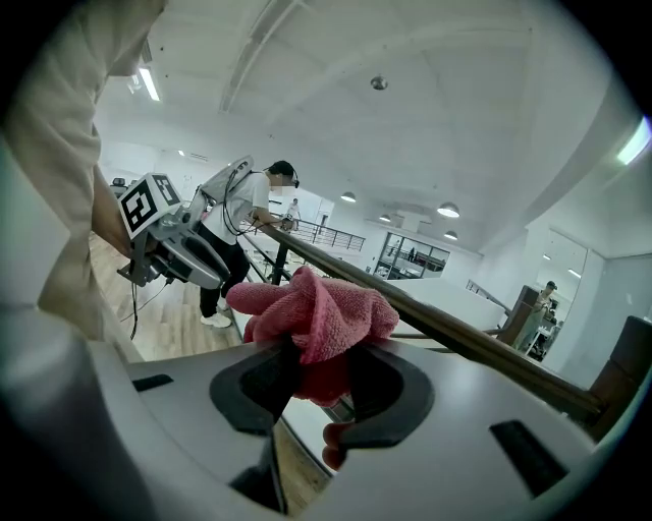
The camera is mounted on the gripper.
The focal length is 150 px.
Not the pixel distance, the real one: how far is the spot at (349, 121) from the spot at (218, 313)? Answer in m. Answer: That's roughly 4.46m.
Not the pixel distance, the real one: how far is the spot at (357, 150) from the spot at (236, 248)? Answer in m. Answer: That's roughly 4.56m.
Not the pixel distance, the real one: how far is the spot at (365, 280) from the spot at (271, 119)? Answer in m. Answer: That's roughly 5.00m.
